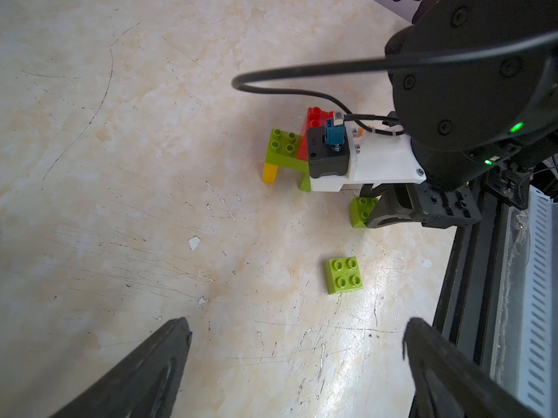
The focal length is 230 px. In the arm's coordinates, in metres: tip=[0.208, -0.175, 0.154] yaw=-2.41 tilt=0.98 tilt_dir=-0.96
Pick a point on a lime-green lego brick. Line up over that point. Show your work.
Lime-green lego brick: pixel (342, 269)
Spot straight below the gripper: (265, 334)
Gap right in the picture ≈ 0.074 m
Gap up in the picture ≈ 0.056 m
Picture right, in the arm's axes = (cos(yaw), sin(yaw)) = (cos(-2.41), sin(-2.41)) = (-0.744, -0.668)
Picture up, in the arm's axes = (-sin(yaw), cos(yaw)) = (0.668, -0.744)
Move = gap right * picture right + gap up * picture up = 0.074 * (-0.744, -0.668) + 0.056 * (0.668, -0.744) = (-0.018, -0.091) m
Target = tip + move = (0.208, -0.175) + (-0.018, -0.091) = (0.190, -0.266) m
Distance to move = sqrt((-0.018)^2 + (-0.091)^2) = 0.093 m
Already lined up (within 0.02 m)? 0.093 >= 0.02, so no
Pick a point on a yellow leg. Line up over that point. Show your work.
Yellow leg: pixel (270, 171)
Spot straight below the gripper: (265, 334)
Gap right in the picture ≈ -0.006 m, after correcting for the viewing angle (in raw pixels, the point is right of the landing spot)
Gap up in the picture ≈ 0.158 m
Picture right, in the arm's axes = (cos(yaw), sin(yaw)) = (cos(-2.41), sin(-2.41)) = (-0.744, -0.668)
Picture up, in the arm's axes = (-sin(yaw), cos(yaw)) = (0.668, -0.744)
Move = gap right * picture right + gap up * picture up = -0.006 * (-0.744, -0.668) + 0.158 * (0.668, -0.744) = (0.110, -0.114) m
Target = tip + move = (0.208, -0.175) + (0.110, -0.114) = (0.318, -0.289) m
Distance to move = sqrt(0.110^2 + (-0.114)^2) = 0.158 m
Already lined up (within 0.02 m)? 0.158 >= 0.02, so no
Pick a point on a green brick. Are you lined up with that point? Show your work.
Green brick: pixel (284, 141)
Spot straight below the gripper: (265, 334)
Gap right in the picture ≈ 0.006 m
Gap up in the picture ≈ 0.171 m
Picture right, in the arm's axes = (cos(yaw), sin(yaw)) = (cos(-2.41), sin(-2.41)) = (-0.744, -0.668)
Picture up, in the arm's axes = (-sin(yaw), cos(yaw)) = (0.668, -0.744)
Move = gap right * picture right + gap up * picture up = 0.006 * (-0.744, -0.668) + 0.171 * (0.668, -0.744) = (0.110, -0.131) m
Target = tip + move = (0.208, -0.175) + (0.110, -0.131) = (0.318, -0.306) m
Distance to move = sqrt(0.110^2 + (-0.131)^2) = 0.171 m
Lined up (within 0.02 m)? 0.171 >= 0.02, so no
